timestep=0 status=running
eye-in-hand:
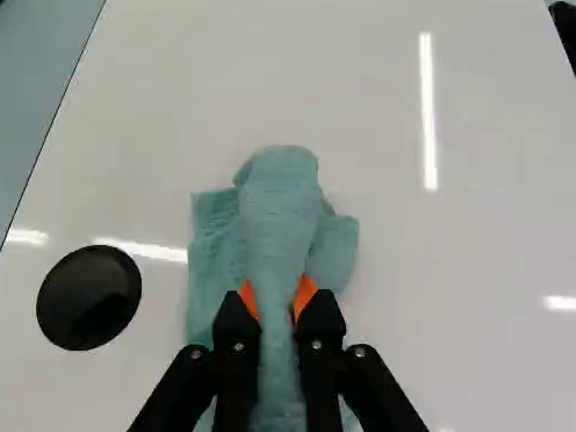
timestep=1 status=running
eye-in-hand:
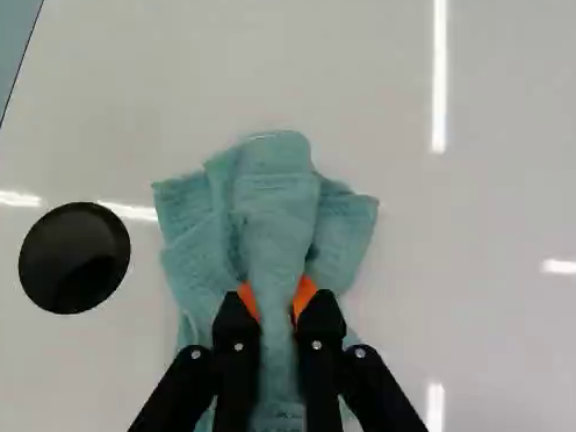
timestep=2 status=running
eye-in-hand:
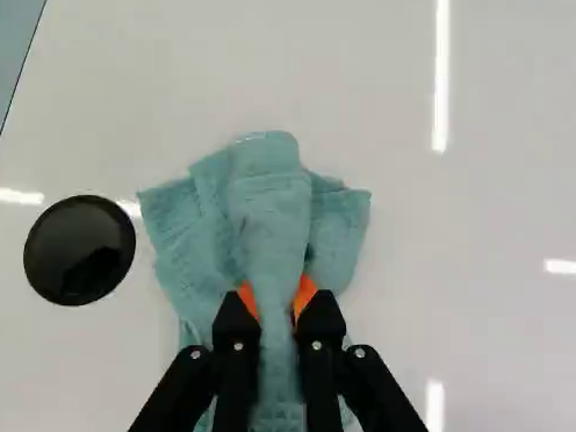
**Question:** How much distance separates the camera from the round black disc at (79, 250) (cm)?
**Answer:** 21.2 cm.

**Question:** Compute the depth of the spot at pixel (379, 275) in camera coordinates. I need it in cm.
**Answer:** 22.0 cm.

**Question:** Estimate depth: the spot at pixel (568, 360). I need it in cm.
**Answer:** 21.0 cm.

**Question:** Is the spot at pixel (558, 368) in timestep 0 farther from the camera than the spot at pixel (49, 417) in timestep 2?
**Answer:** Yes.

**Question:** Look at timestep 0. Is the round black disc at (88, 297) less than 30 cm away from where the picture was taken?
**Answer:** Yes.

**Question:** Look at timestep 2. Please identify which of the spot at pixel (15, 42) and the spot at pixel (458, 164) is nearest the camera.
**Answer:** The spot at pixel (458, 164).

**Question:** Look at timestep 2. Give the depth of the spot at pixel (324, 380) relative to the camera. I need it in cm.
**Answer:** 10.6 cm.

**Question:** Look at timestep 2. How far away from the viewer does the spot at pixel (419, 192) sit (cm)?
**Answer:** 24.1 cm.

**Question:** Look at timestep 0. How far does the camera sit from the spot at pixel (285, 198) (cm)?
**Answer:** 15.6 cm.

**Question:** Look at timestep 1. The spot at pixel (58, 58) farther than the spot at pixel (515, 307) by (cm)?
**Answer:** 4.2 cm.

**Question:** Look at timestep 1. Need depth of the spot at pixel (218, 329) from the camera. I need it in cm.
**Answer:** 11.7 cm.

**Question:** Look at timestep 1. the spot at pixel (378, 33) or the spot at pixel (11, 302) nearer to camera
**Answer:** The spot at pixel (11, 302).

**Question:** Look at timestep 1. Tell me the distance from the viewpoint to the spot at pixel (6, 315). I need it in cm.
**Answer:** 19.6 cm.

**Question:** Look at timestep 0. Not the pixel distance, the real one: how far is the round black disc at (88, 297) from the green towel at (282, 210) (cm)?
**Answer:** 19.5 cm.

